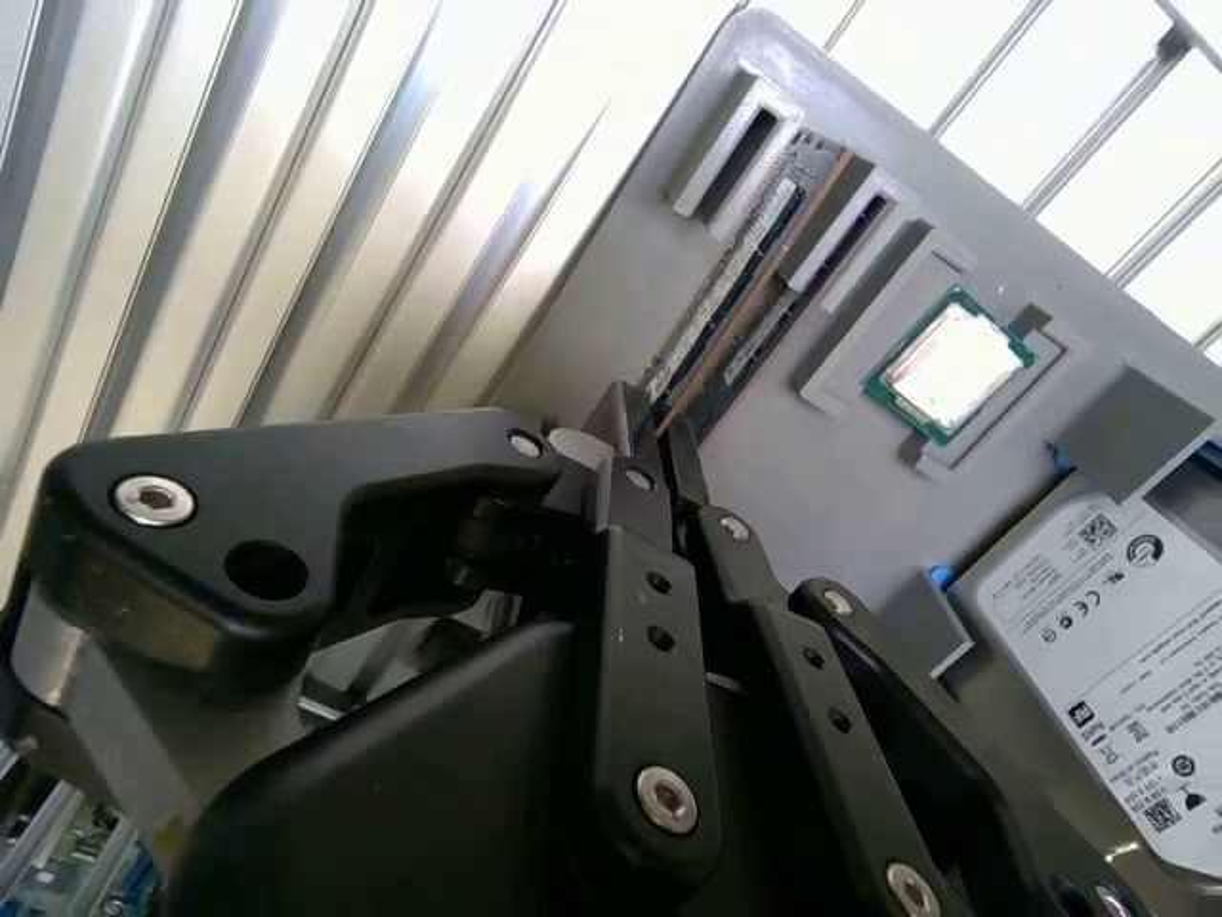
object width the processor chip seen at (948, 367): 36 mm.
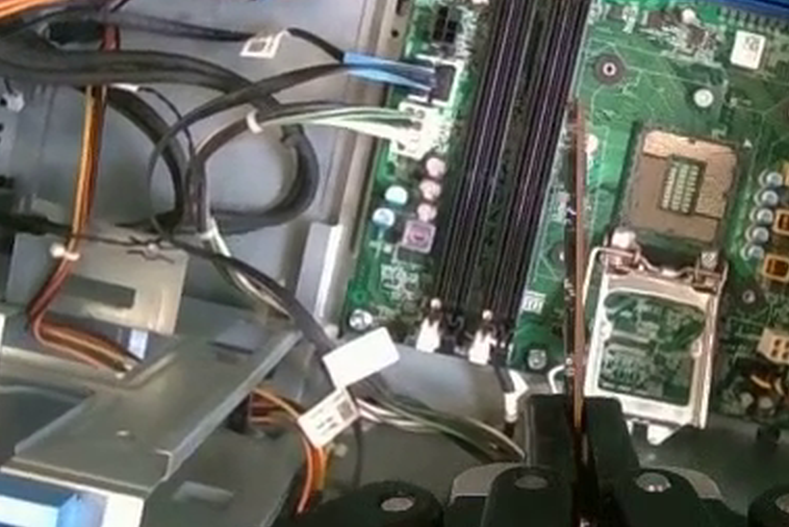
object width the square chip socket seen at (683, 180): 39 mm.
